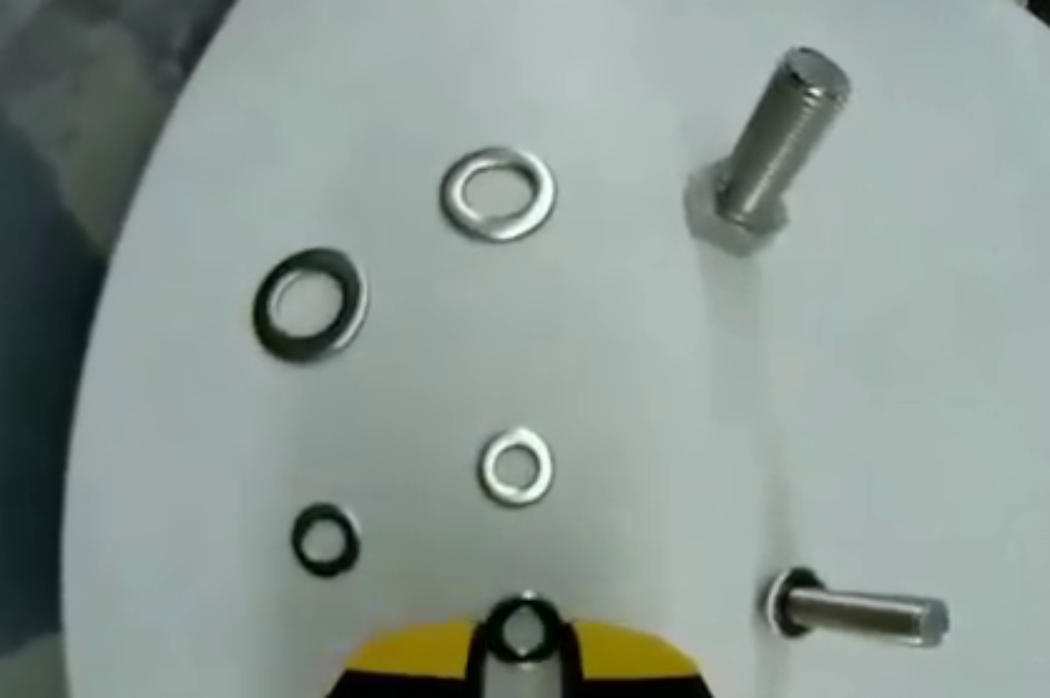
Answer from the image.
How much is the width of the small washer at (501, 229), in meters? About 0.035 m
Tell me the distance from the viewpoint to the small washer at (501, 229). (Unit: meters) About 0.153 m
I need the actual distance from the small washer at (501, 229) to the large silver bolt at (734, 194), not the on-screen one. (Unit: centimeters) About 7.0 cm
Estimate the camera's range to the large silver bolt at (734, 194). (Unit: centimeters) About 13.6 cm
